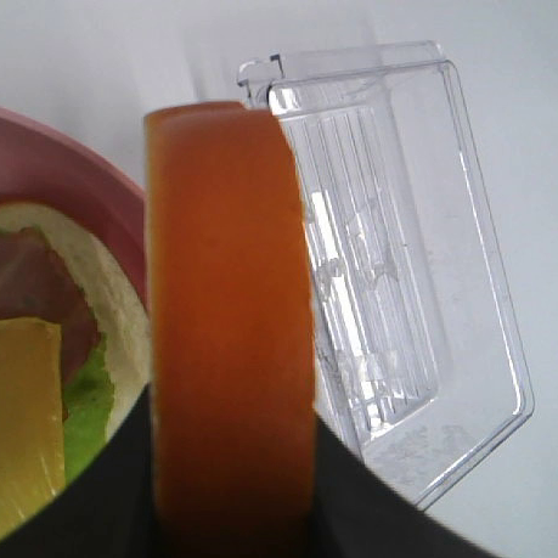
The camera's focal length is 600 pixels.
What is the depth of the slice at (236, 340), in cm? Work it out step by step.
Physical size ≈ 1.9 cm
Opposite edges: (153, 343), (311, 339)
Size in the image = sqrt((311 - 153)^2 + (343 - 339)^2) = 158 px
Depth = focal length * physical size / size in the image = 600 * 1.9 / 158 = 7.2 cm
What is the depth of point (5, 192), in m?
0.199
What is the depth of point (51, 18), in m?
0.232
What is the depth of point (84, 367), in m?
0.193
